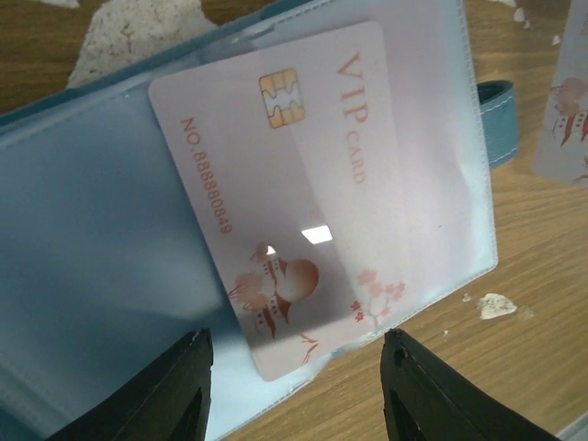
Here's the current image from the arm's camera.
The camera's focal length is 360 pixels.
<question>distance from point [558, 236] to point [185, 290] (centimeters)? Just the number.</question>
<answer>17.4</answer>
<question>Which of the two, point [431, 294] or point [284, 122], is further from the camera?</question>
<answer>point [431, 294]</answer>
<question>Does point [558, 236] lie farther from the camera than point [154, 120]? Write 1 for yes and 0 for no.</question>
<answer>1</answer>
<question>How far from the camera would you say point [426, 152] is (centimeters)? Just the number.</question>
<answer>10.0</answer>
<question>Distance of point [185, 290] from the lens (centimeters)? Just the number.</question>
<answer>8.7</answer>
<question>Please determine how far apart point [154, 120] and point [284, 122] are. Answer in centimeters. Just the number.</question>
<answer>2.8</answer>
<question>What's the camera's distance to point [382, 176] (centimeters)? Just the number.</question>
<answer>9.7</answer>
